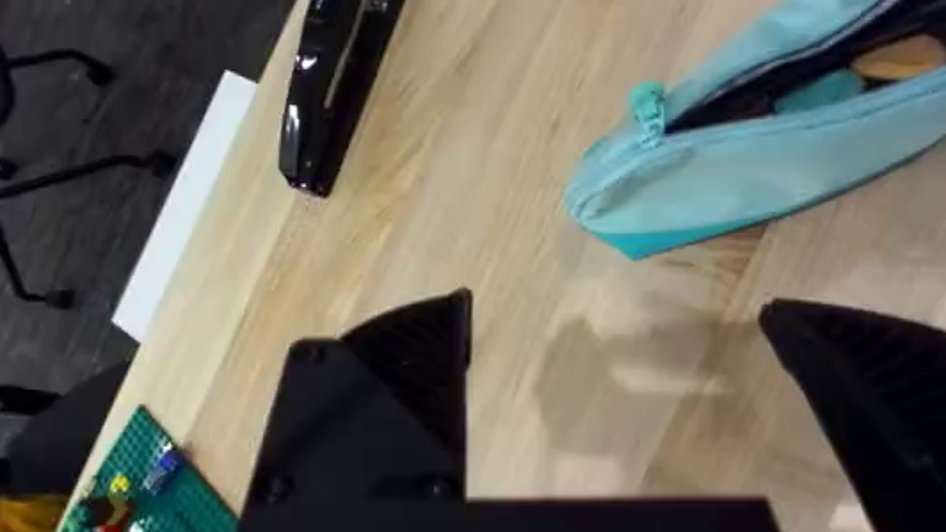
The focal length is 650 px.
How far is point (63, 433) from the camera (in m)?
1.130
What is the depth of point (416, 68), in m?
0.484
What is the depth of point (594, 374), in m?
0.397
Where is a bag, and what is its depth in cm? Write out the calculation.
Position in the image: (703, 169)
Edges: (756, 24), (853, 188)
Apparent size = sqrt((853 - 756)^2 + (188 - 24)^2) = 191 px
True size: about 9.4 cm
Distance = focal length * true size / apparent size = 650 * 9.4 / 191 = 32.0 cm
